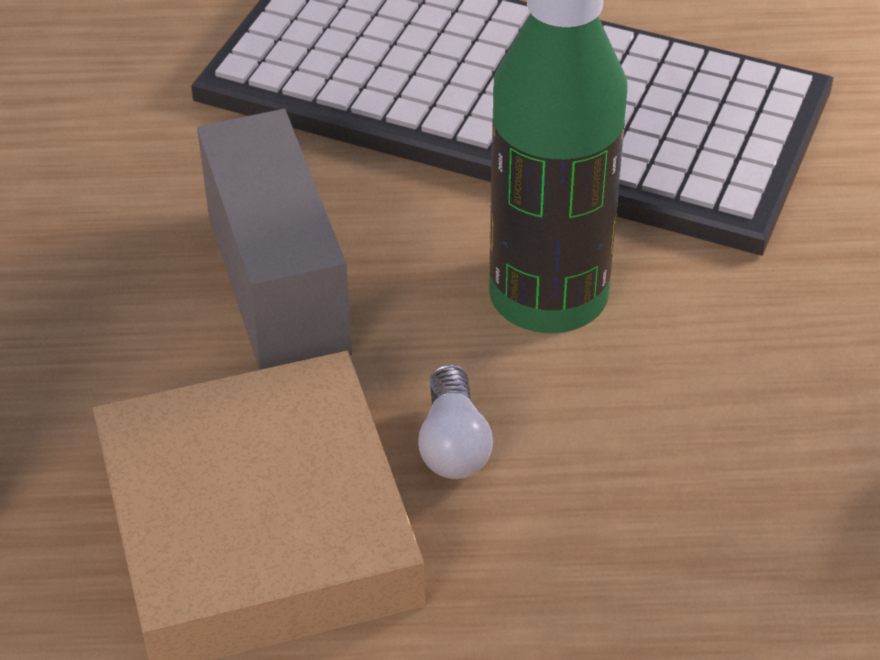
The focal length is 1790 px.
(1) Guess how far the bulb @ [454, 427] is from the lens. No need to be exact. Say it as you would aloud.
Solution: Seventy-three centimetres.
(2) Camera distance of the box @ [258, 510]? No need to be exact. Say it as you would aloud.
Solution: Seventy centimetres.
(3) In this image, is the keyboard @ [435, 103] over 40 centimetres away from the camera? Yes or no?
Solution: Yes.
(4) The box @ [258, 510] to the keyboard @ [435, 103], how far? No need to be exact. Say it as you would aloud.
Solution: Twenty-eight centimetres.
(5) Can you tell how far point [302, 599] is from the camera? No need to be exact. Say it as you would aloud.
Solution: Sixty-eight centimetres.
